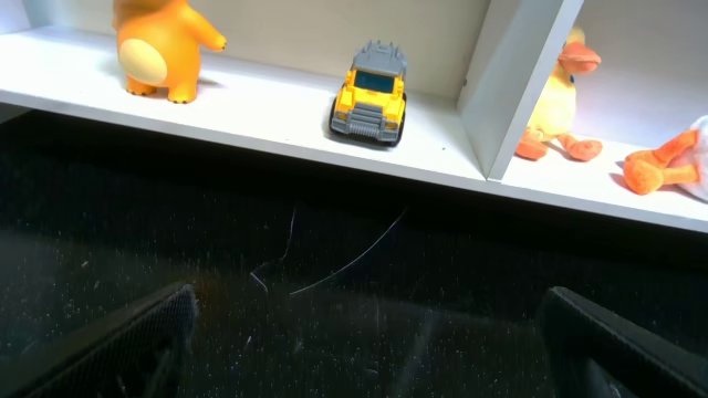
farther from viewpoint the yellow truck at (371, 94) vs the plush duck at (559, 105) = plush duck
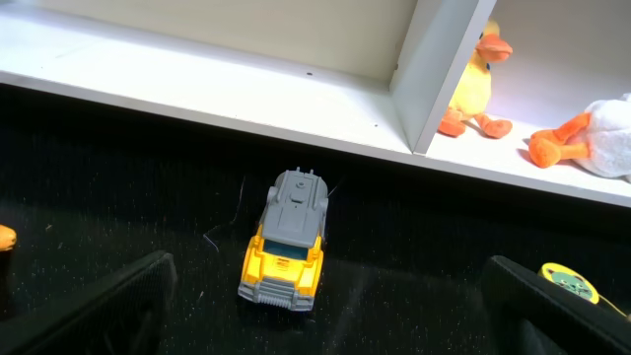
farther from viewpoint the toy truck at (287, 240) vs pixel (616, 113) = pixel (616, 113)
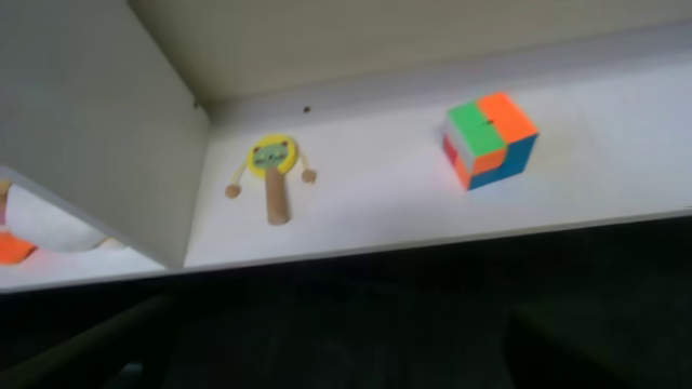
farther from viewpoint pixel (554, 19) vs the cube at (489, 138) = pixel (554, 19)
